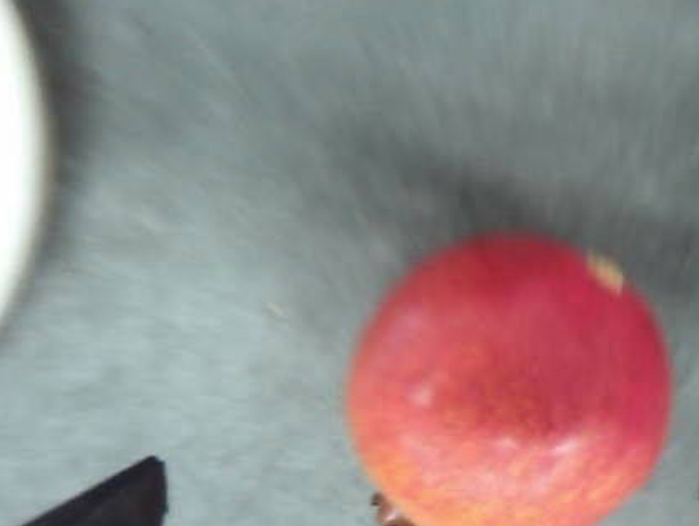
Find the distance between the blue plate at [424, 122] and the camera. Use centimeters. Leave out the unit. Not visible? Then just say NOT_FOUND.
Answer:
NOT_FOUND
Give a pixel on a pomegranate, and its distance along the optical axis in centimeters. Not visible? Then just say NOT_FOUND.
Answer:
[511, 396], 15.4 cm
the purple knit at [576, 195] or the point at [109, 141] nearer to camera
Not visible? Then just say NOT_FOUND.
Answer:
NOT_FOUND
